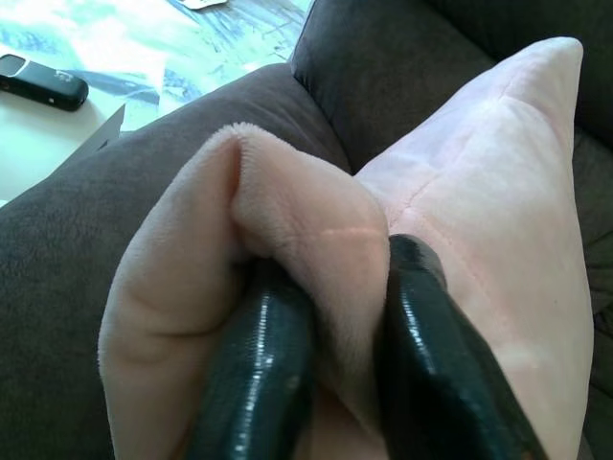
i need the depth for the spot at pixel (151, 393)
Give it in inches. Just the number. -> 3.1
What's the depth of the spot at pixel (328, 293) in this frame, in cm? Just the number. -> 6.3
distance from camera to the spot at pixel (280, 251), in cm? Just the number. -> 6.7
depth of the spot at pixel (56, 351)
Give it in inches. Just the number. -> 8.1
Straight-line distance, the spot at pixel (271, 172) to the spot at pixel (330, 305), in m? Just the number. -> 0.024
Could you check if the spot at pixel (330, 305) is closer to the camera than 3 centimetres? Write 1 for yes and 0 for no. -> 0
